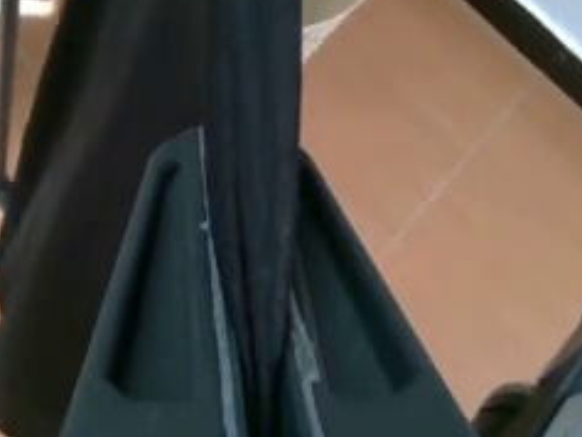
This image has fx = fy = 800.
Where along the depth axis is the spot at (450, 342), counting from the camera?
Roughly 5 ft from the viewpoint.
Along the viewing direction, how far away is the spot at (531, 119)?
Somewhere near 6 ft.
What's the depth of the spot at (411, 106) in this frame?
Depth: 5 ft.
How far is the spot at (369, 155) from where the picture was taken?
Its depth is about 5 ft.
